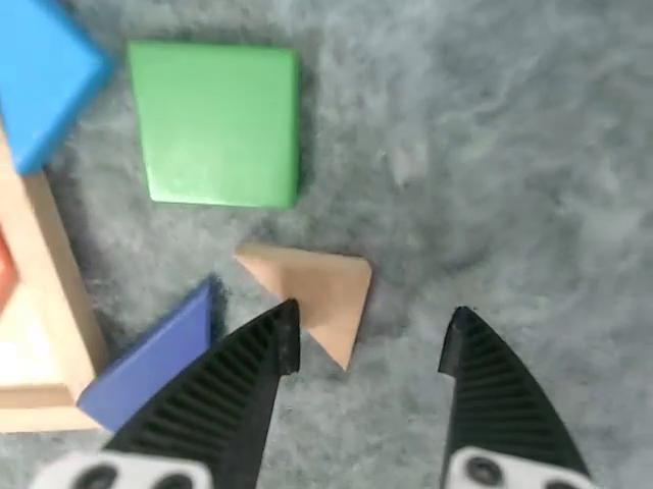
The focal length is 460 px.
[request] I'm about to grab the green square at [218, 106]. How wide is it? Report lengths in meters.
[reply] Somewhere near 0.035 m.
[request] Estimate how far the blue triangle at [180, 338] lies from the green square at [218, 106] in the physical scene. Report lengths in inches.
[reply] Approximately 2.5 in.
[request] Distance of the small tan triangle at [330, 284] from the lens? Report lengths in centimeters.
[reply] It's 12.3 cm away.
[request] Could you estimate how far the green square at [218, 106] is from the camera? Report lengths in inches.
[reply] Around 4.0 in.
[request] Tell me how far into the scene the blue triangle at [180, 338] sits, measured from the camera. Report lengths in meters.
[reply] Approximately 0.126 m.
